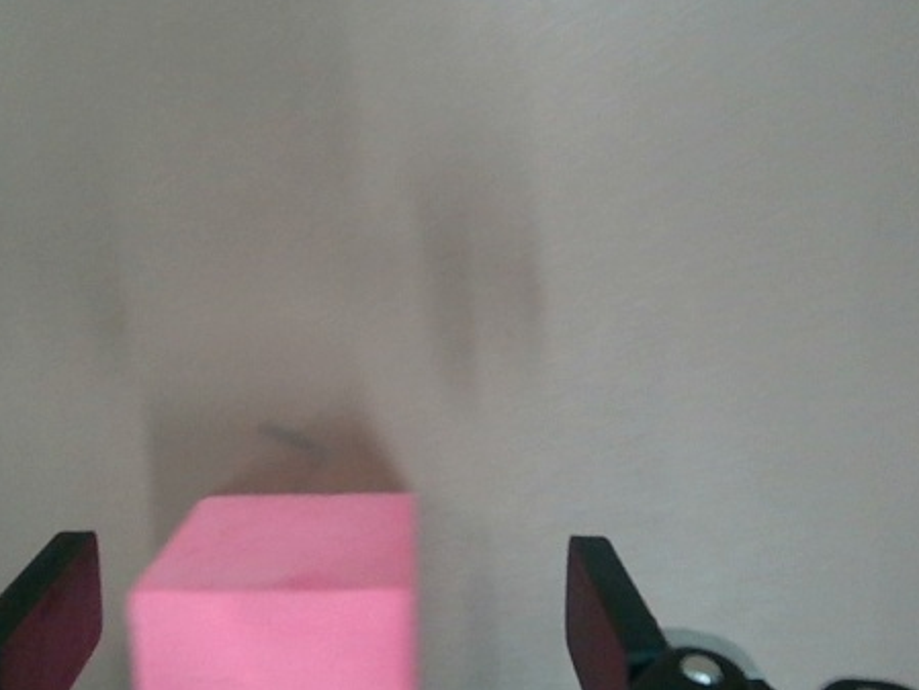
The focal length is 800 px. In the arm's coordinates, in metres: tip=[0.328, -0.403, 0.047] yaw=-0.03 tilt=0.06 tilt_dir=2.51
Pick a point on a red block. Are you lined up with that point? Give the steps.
Red block: pixel (275, 633)
Spot straight below the gripper: (338, 561)
Gap right in the image: about -0.013 m
Gap up in the image: about -0.011 m
Image right, in the arm's axes = (cos(yaw), sin(yaw)) = (cos(-0.03), sin(-0.03)) = (1.000, -0.030)
Image up, in the arm's axes = (-sin(yaw), cos(yaw)) = (0.030, 1.000)
Move = gap right * image right + gap up * image up = -0.013 * (1.000, -0.030) + (-0.011) * (0.030, 1.000) = (-0.013, -0.011) m
Goal = tip + move = (0.328, -0.403) + (-0.013, -0.011) = (0.315, -0.414) m
Length of the move = sqrt((-0.013)^2 + (-0.011)^2) = 0.017 m
Lined up (within 0.02 m)? 0.017 < 0.02, so yes
